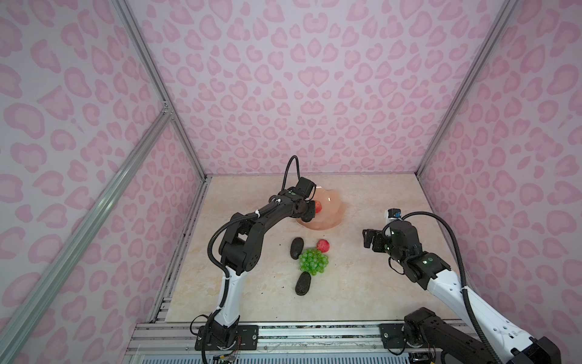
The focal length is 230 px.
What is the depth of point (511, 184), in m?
0.744
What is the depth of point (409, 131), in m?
1.074
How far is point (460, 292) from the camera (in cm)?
49.4
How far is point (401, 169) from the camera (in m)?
1.258
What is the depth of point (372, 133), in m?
1.082
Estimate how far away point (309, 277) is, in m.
0.852
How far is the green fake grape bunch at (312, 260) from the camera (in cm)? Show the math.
Actual span ≈ 9.6 cm
Opposite edges: (305, 271), (320, 250)
Span in the image = √((320 − 305)² + (271 − 250)²) = 26 px
Distance = focal length × actual span ÷ span in the image = 230 × 9.6 ÷ 26 = 84.9 cm
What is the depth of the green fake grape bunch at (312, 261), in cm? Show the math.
Actual span ≈ 10.1 cm
Opposite edges: (302, 253), (323, 269)
Span in the image = √((323 − 302)² + (269 − 253)²) = 26 px
Distance = focal length × actual span ÷ span in the image = 230 × 10.1 ÷ 26 = 89.3 cm
